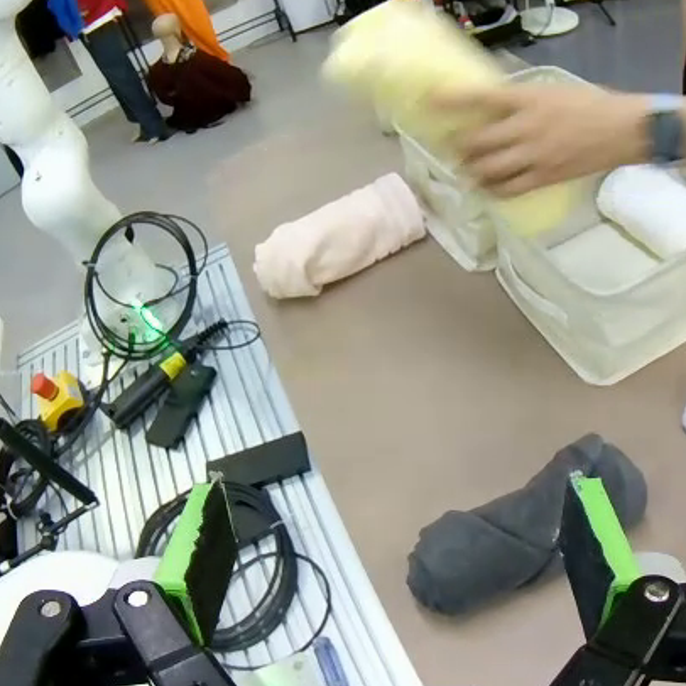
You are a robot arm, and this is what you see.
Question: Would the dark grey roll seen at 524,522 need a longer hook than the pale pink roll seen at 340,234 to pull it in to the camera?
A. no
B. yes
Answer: A. no

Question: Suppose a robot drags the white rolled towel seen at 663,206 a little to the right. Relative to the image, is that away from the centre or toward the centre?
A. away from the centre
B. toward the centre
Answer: A. away from the centre

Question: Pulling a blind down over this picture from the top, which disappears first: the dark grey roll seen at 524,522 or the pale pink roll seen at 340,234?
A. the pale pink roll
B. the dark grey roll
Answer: A. the pale pink roll

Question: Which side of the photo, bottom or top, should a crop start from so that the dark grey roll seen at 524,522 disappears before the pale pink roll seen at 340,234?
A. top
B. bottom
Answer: B. bottom

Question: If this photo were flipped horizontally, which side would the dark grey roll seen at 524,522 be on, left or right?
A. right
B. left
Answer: B. left

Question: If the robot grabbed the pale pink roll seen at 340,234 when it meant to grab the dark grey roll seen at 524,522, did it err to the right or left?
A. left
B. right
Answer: A. left

